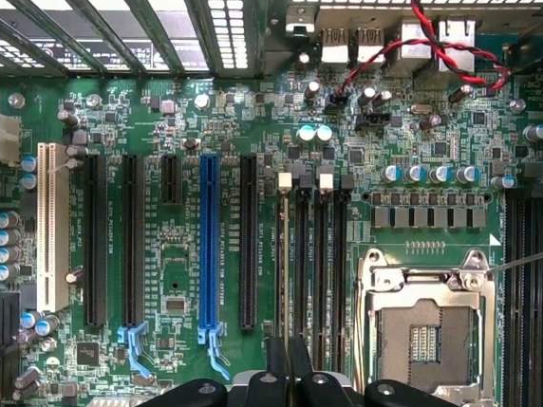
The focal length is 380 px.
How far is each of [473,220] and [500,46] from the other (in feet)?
0.303

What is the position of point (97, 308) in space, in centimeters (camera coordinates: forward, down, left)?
(19.1, 5.5, 9.2)

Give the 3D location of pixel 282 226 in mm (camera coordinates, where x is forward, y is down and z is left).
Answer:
(201, 12, -6)

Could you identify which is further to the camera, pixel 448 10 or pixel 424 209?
pixel 424 209

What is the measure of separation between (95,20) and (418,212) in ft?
0.571

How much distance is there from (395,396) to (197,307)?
0.405 ft

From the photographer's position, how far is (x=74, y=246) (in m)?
0.196

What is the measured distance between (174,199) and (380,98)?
0.392ft

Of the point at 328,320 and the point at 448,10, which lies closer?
the point at 448,10

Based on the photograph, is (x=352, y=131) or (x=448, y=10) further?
(x=352, y=131)

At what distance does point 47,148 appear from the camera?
0.184m

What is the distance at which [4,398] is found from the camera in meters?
0.191

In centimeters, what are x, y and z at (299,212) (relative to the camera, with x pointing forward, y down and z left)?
(20.1, 0.5, -1.5)

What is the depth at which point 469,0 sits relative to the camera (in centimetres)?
16.4

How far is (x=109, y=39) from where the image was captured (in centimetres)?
15.6

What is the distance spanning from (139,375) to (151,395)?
0.013 m

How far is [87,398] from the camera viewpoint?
19.7 centimetres

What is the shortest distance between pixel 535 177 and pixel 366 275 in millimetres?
104

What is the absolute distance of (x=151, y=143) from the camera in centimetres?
20.0

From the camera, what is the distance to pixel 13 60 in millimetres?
177

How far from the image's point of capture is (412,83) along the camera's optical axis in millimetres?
206
